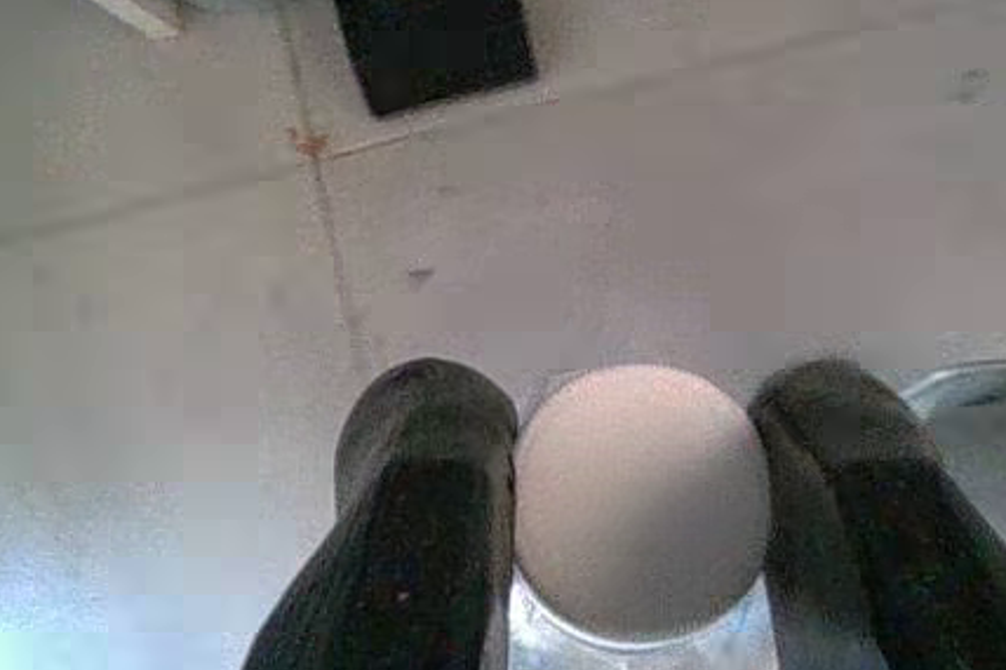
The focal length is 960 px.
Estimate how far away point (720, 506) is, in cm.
9.1
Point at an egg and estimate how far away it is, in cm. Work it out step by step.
Pixel: (640, 499)
Opposite edges: (642, 365), (642, 640)
Size in the image = 640 - 365 = 275 px
True size ≈ 2.7 cm
Distance from the camera = focal length × true size / size in the image = 960 × 2.7 / 275 = 9.4 cm
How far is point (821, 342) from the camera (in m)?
0.604
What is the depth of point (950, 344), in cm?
60.3
